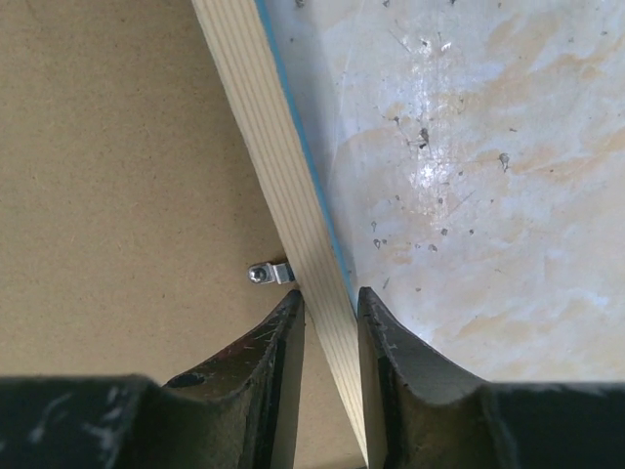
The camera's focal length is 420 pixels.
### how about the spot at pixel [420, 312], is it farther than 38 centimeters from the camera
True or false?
False

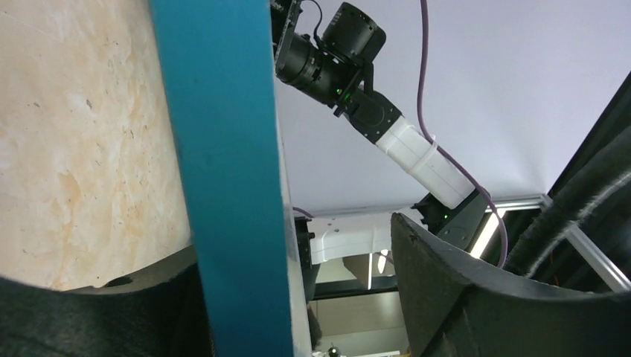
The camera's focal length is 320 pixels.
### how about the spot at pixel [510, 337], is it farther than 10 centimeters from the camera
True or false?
False

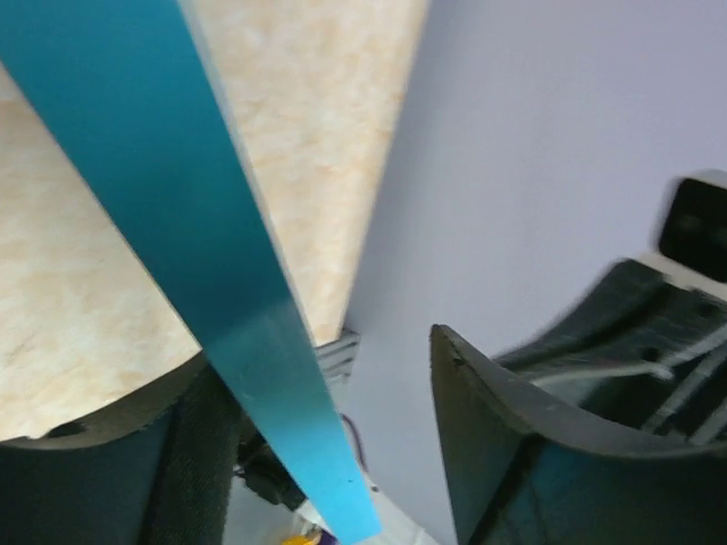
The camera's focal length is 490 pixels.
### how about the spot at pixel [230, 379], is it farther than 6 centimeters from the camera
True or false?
True

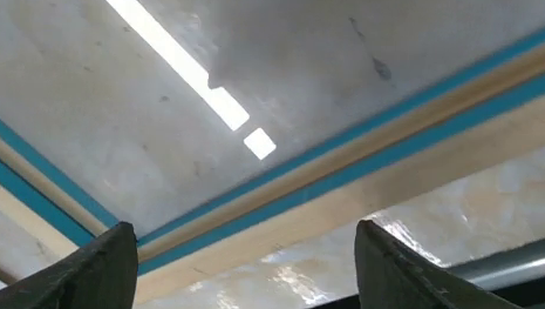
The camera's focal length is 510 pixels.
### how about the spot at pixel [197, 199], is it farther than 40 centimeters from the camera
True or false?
False

